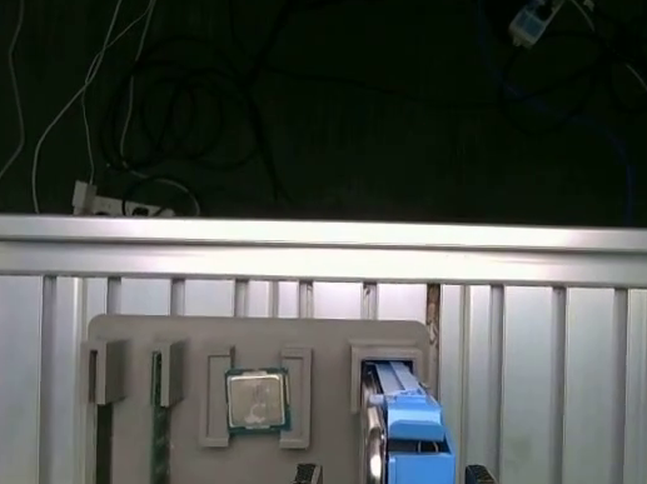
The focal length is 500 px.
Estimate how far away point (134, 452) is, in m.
0.297
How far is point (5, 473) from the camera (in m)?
0.303
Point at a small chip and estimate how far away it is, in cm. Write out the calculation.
Location: (258, 407)
Edges: (227, 401), (287, 398)
Span in the image = sqrt((287 - 227)^2 + (401 - 398)^2) = 60 px
True span: about 3.5 cm
Distance = focal length * true span / span in the image = 500 * 3.5 / 60 = 29.2 cm
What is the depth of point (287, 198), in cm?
113.1
